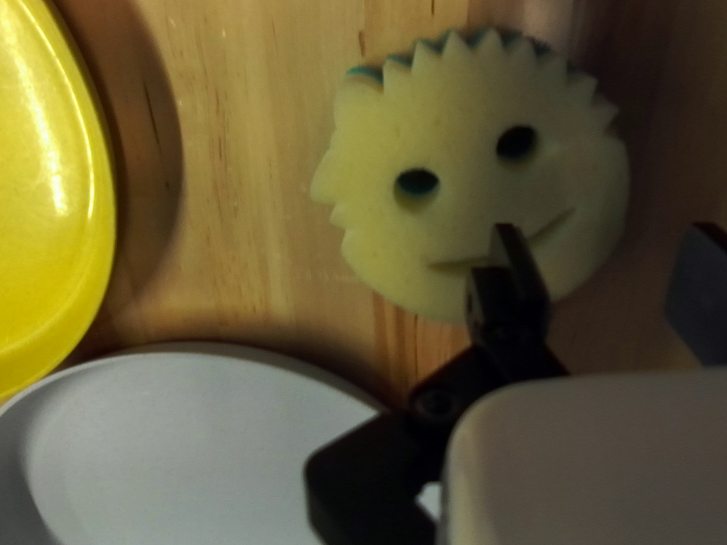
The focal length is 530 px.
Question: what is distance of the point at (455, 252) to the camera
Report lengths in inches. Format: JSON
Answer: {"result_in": 7.1}

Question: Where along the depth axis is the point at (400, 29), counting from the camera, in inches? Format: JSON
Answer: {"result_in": 7.2}

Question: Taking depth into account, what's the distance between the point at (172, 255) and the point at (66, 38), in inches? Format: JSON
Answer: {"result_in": 3.5}

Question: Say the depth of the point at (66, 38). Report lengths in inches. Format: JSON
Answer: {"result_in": 7.1}

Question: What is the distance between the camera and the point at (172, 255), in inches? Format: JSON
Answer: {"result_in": 9.1}

